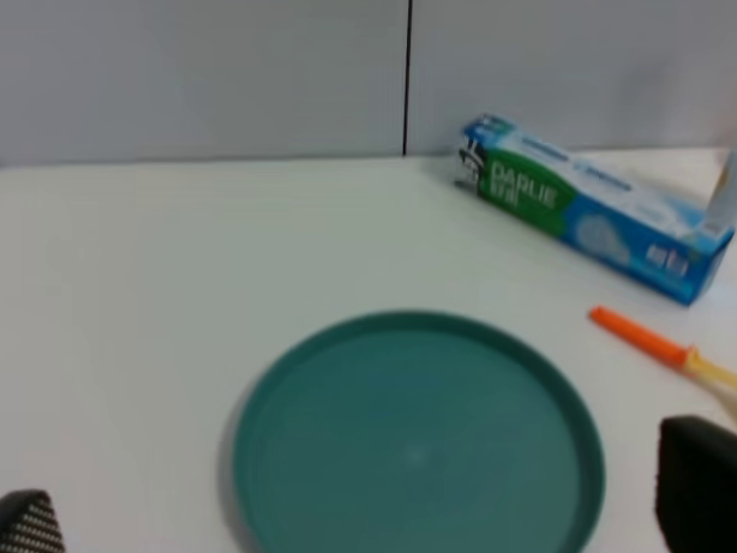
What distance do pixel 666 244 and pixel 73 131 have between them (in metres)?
0.524

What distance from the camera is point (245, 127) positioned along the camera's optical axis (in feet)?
2.260

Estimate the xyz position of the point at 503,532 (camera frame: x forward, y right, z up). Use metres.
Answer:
(0.419, 0.077, -0.145)

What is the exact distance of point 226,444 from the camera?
465 mm

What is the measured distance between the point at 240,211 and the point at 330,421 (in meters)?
0.254

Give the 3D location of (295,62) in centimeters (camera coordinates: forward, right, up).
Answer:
(64.7, -6.4, 18.9)

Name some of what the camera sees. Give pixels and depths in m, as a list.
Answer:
- green plate [417,439]: 0.466 m
- bottle [735,182]: 0.592 m

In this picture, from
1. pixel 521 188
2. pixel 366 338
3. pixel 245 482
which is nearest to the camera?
pixel 245 482

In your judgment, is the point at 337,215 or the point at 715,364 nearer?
the point at 715,364

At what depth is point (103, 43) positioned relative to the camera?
62.3cm

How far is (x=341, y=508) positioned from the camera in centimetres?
42.7

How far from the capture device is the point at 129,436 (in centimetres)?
46.7

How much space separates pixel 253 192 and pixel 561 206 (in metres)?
0.277

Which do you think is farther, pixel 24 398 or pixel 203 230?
pixel 203 230

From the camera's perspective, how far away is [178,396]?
19.41 inches

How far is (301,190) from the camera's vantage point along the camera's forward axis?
26.90 inches

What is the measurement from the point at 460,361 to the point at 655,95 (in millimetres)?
361

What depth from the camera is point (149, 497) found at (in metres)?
0.434
